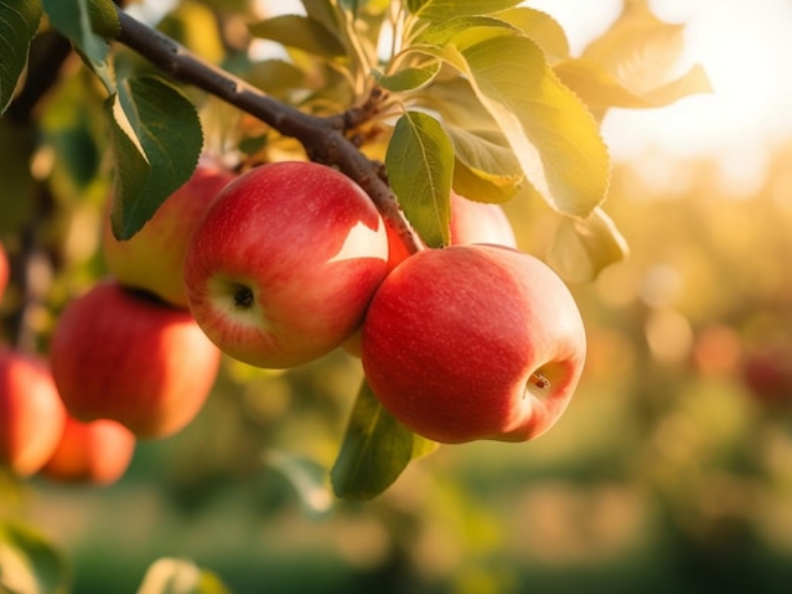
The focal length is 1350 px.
The 3D distance between the green leaf near <537, 118> and the apple near <473, 345> comes to 8.4 cm.
From where the picture was taken, the green leaf near <537, 118> is about 47.9 cm away.
The range from the camera to pixel <121, 308> is 62.9 cm.
The apple near <473, 345> sits 46.9 cm from the camera.
